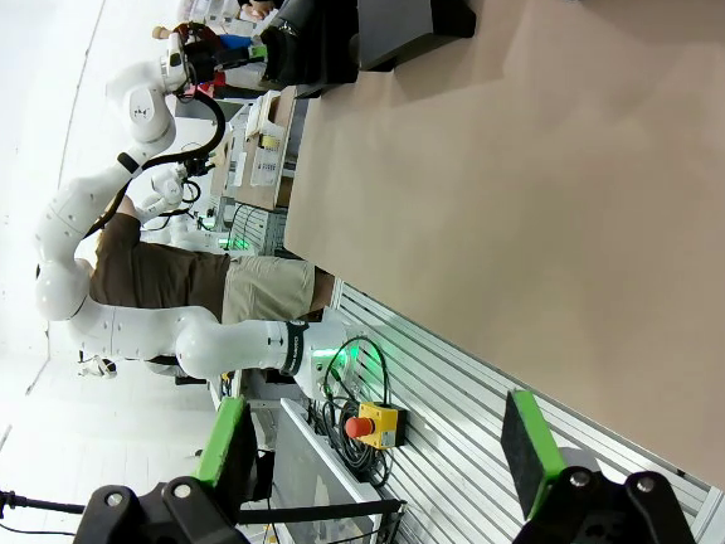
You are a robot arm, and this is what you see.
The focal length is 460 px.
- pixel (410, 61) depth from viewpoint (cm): 67.0
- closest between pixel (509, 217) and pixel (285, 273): pixel (509, 217)
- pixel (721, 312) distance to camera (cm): 23.7
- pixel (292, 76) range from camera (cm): 86.0
